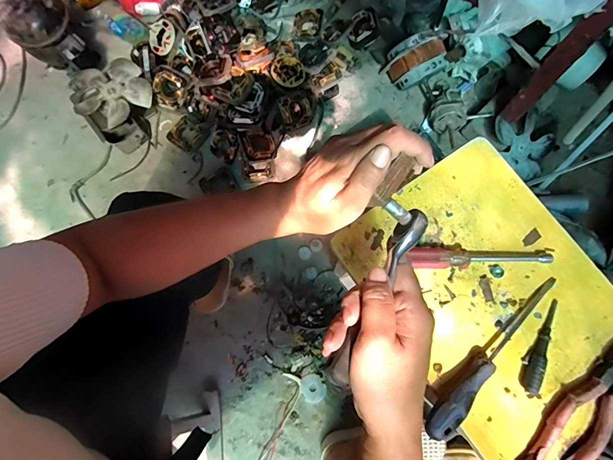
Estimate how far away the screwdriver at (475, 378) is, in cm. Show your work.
Edges: (554, 278), (429, 437)
True size parallel to the image plane ≈ 21.9 cm
Apparent size = √((554 − 429)² + (437 − 278)²) = 202 px
Focal length ≈ 360 px
Distance from the camera = focal length × true size / apparent size = 360 × 21.9 / 202 = 39.0 cm
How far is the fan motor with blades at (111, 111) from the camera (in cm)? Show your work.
Edges: (125, 57), (125, 154)
True size parallel to the image plane ≈ 24.4 cm
Apparent size = 154 − 57 = 97 px
Distance from the camera = focal length × true size / apparent size = 360 × 24.4 / 97 = 90.6 cm
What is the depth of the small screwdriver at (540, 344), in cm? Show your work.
Edges: (553, 299), (536, 397)
True size parallel to the image plane ≈ 10.9 cm
Apparent size = √((553 − 536)² + (397 − 299)²) = 99 px
Distance from the camera = focal length × true size / apparent size = 360 × 10.9 / 99 = 39.6 cm
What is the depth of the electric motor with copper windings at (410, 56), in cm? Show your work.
Edges: (380, 72), (448, 34)
True size parallel to the image plane ≈ 18.9 cm
Apparent size = √((448 − 380)² + (72 − 34)²) = 78 px
Distance from the camera = focal length × true size / apparent size = 360 × 18.9 / 78 = 87.2 cm
